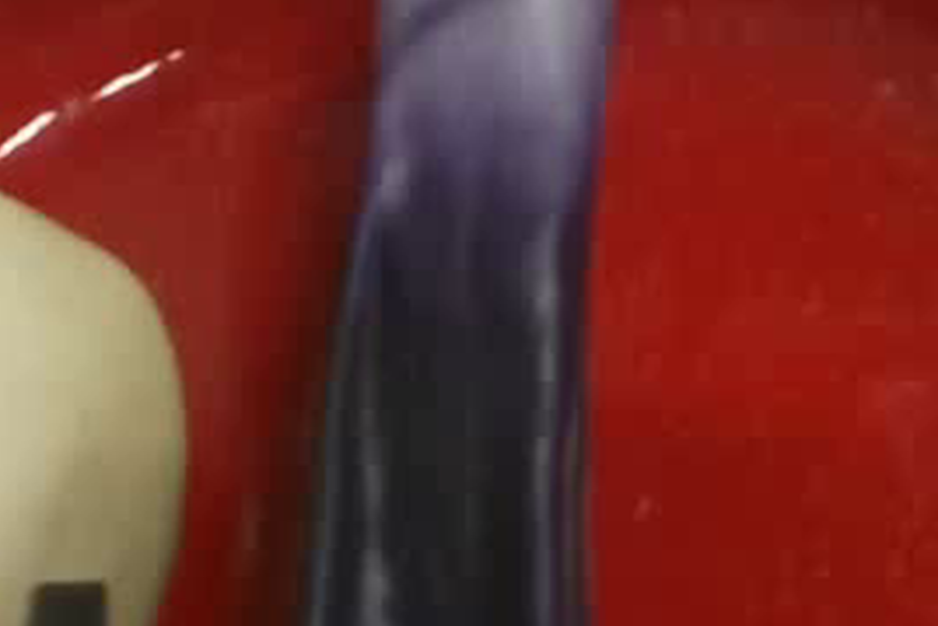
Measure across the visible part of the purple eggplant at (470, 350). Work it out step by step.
Physical size ≈ 2.9 cm
Edge pixels: (335, 348), (583, 352)
Size in pixels = sqrt((583 - 335)^2 + (352 - 348)^2) = 248 px
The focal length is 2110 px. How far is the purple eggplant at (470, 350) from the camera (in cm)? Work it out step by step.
Depth = focal length * physical size / size in pixels = 2110 * 2.9 / 248 = 24.7 cm
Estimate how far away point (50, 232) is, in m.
0.245
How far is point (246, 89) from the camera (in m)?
0.298
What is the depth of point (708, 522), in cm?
26.6
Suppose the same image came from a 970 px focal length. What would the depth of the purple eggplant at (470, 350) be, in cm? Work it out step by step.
Depth = focal length * physical size / size in pixels = 970 * 2.9 / 248 = 11.3 cm
